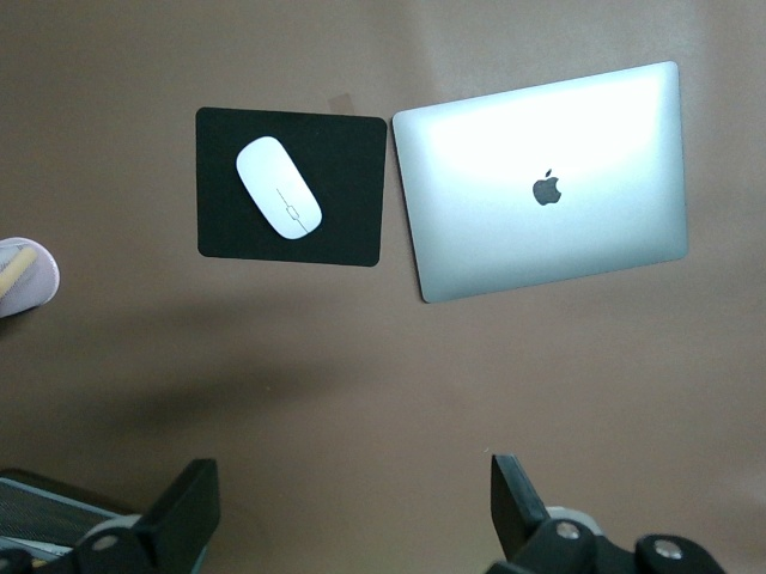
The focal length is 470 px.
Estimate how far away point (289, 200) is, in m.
0.491
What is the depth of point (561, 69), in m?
0.483
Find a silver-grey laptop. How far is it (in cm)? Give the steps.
Location: (552, 182)
Edges: (407, 208), (681, 159)
Size in the image = √((681 - 407)² + (208 - 159)²) = 278 px
Actual size ≈ 30.0 cm
Depth = focal length · actual size / size in the image = 470 · 30.0 / 278 = 50.7 cm
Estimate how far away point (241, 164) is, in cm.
48.2
